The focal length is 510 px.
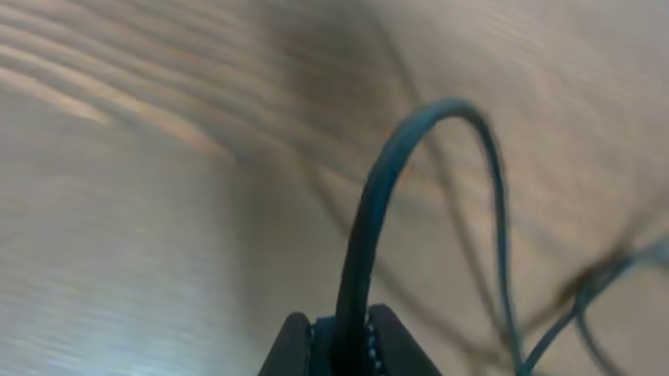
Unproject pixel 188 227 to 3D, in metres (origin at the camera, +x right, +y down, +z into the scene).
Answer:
(-0.067, 0.018, 0.236)

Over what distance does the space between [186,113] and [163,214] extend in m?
0.05

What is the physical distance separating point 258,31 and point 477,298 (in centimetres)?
17.7

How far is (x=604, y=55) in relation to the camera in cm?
30.6

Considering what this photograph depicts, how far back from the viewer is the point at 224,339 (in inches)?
9.02

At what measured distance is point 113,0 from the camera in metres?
0.25

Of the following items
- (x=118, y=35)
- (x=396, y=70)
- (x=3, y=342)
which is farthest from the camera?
(x=396, y=70)

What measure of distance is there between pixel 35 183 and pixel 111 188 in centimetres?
3.2

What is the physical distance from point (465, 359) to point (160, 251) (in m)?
0.15

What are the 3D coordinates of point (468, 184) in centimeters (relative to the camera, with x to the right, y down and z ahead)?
(7.1, -0.2, 26.9)

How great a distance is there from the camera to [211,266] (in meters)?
0.23

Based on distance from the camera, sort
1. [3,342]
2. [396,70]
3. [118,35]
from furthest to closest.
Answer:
[396,70] > [118,35] > [3,342]

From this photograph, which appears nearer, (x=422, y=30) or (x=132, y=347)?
(x=132, y=347)

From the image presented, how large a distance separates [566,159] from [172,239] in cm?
21.5

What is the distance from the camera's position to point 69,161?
0.758 feet

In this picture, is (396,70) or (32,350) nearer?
(32,350)

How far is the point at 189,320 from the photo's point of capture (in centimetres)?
22.8

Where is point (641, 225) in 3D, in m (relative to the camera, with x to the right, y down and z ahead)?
(0.175, 0.021, 0.286)

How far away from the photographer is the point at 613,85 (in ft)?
0.99

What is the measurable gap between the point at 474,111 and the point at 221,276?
0.16 m

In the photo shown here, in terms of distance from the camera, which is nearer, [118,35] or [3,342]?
[3,342]

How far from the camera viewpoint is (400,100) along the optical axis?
0.891 feet

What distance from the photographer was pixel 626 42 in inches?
12.27
